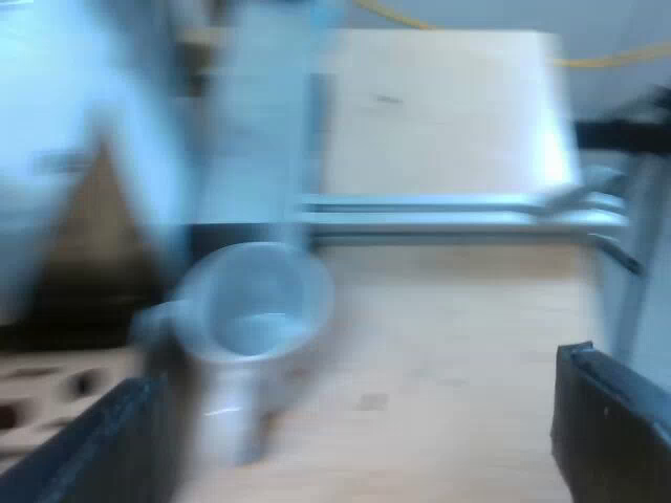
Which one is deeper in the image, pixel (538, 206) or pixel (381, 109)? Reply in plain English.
That's pixel (381, 109).
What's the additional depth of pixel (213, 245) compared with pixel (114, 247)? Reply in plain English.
By about 6.1 centimetres.
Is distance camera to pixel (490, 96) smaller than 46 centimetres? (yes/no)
No.
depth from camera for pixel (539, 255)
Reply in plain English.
The camera is 51.0 centimetres from pixel (539, 255).
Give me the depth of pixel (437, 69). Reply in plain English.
Estimated at 62.8 centimetres.
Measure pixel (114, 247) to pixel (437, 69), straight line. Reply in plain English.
About 38.0 centimetres, straight-line.
